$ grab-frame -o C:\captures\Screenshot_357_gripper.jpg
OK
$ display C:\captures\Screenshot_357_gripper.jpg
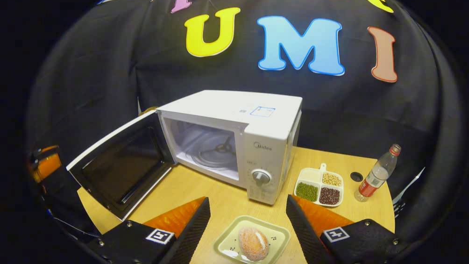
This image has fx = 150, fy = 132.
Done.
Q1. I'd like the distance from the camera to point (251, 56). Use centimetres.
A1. 55.8 cm

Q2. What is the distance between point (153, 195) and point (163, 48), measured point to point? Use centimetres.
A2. 86.1 cm

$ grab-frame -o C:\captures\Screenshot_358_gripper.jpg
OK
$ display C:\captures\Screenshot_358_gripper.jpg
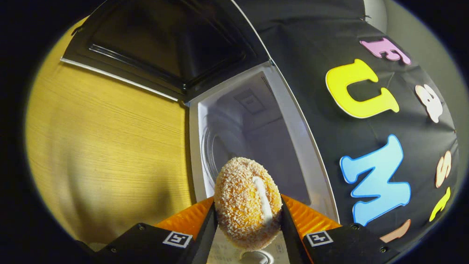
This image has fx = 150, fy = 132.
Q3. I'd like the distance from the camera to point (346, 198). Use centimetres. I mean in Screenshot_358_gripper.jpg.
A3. 37.7 cm

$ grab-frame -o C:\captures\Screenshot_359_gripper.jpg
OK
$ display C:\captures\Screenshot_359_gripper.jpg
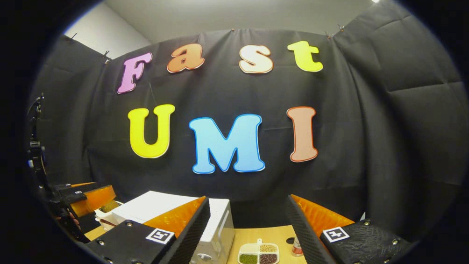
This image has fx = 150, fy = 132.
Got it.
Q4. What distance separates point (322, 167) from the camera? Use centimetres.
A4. 64.2 cm

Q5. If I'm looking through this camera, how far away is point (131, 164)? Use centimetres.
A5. 72.2 cm

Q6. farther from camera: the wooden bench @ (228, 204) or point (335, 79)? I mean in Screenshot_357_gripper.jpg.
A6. Point (335, 79)

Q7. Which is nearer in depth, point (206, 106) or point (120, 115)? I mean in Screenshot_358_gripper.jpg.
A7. Point (120, 115)

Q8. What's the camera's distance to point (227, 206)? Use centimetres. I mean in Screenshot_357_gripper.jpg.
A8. 36.4 cm

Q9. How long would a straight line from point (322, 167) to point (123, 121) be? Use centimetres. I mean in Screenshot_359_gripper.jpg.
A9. 120.3 cm

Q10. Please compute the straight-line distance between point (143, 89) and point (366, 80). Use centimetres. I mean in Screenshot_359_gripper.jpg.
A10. 129.5 cm

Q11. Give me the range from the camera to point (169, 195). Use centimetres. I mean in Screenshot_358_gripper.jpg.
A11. 21.9 cm

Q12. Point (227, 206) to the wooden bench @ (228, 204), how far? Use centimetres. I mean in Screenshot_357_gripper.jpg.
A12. 0.8 cm

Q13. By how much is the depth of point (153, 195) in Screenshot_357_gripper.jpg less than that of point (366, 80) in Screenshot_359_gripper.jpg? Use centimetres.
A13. 12.0 cm

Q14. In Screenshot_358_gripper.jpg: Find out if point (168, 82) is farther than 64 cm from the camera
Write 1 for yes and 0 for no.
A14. 0

